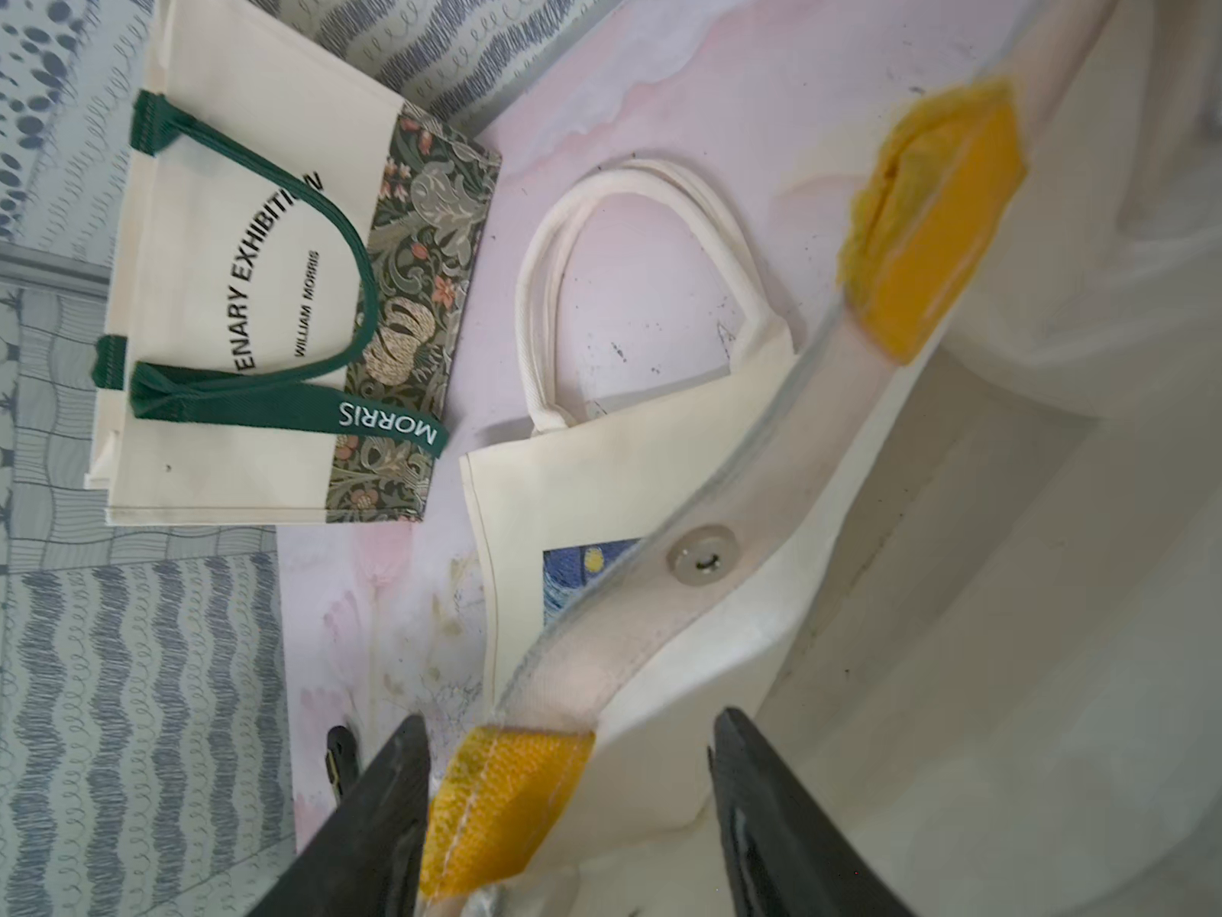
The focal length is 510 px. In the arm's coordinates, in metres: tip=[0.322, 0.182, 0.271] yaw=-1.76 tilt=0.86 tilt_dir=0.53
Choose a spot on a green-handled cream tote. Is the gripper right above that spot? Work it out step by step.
Green-handled cream tote: pixel (221, 334)
Where the gripper would land: (837, 598)
Gap right in the image ≈ -0.370 m
Gap up in the image ≈ 0.166 m
Image right, in the arm's axes = (cos(yaw), sin(yaw)) = (cos(-1.76), sin(-1.76)) = (-0.188, -0.982)
Image up, in the arm's axes = (-sin(yaw), cos(yaw)) = (0.982, -0.188)
Move = gap right * image right + gap up * image up = -0.370 * (-0.188, -0.982) + 0.166 * (0.982, -0.188) = (0.233, 0.332) m
Goal = tip + move = (0.322, 0.182) + (0.233, 0.332) = (0.555, 0.514) m
Distance to move = sqrt(0.233^2 + 0.332^2) = 0.406 m
Lined up (within 0.02 m)? 0.406 >= 0.02, so no
